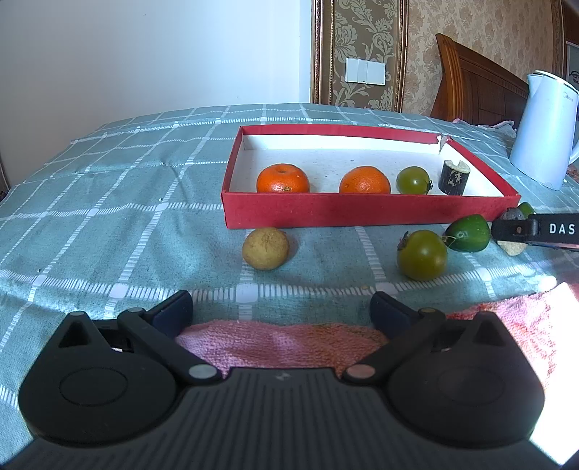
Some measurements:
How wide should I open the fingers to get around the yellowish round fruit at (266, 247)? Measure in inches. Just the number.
1.2
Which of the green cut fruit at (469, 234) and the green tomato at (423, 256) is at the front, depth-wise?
green tomato
